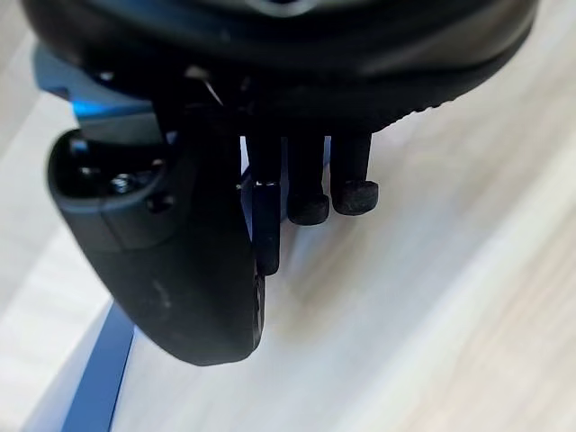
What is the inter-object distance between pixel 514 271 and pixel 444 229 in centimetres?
2.7

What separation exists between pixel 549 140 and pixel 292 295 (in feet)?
0.416

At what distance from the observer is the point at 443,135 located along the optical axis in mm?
128

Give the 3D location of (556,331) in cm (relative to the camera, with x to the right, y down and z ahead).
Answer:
(7.2, 3.0, 7.2)

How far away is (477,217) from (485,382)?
0.179 ft

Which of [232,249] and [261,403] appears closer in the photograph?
[232,249]

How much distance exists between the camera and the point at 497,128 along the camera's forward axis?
112mm

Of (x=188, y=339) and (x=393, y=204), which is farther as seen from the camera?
(x=393, y=204)

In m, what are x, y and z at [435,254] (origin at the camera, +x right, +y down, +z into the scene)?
(0.055, 0.013, 0.105)

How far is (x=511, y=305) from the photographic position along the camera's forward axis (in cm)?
8.2

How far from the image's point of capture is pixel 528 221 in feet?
0.293

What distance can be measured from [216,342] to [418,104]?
76 mm

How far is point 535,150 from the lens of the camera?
0.319 ft

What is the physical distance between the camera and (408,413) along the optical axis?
0.282 feet

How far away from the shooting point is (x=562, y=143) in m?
0.093

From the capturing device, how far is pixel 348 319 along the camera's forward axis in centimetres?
11.8

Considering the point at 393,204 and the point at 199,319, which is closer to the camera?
the point at 199,319
